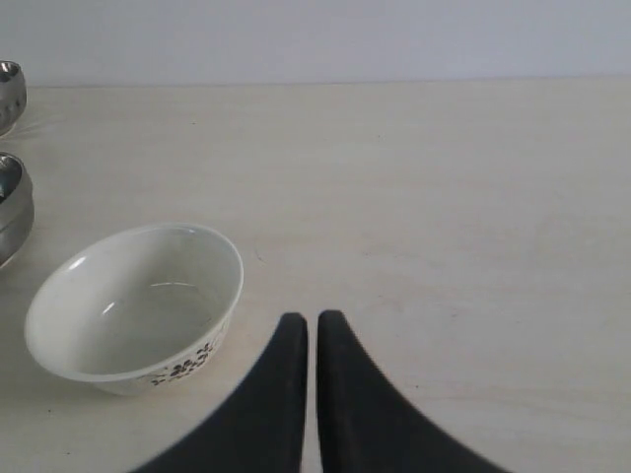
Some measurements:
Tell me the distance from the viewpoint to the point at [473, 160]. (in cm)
49 cm.

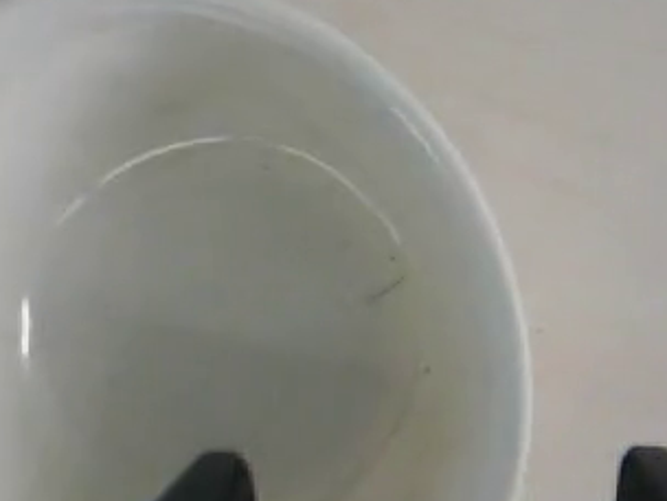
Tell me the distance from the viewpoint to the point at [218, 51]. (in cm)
19 cm.

